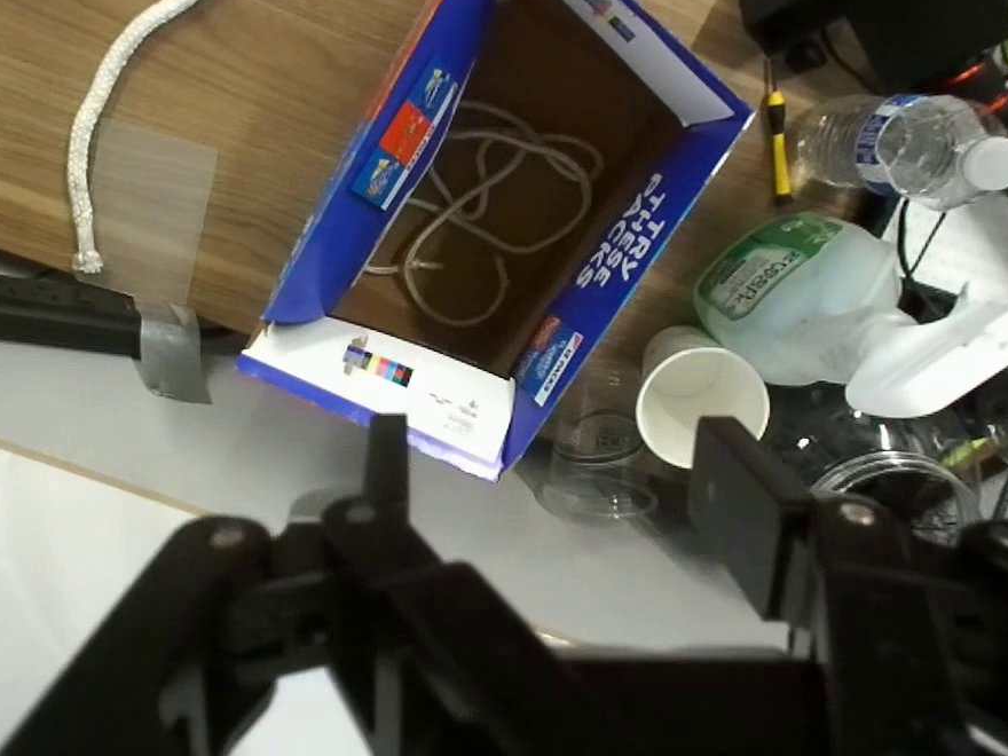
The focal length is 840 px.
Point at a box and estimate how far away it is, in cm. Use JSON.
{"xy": [537, 44], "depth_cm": 61.8}
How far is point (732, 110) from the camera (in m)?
0.42
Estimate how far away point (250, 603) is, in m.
0.11
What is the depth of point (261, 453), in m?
0.59
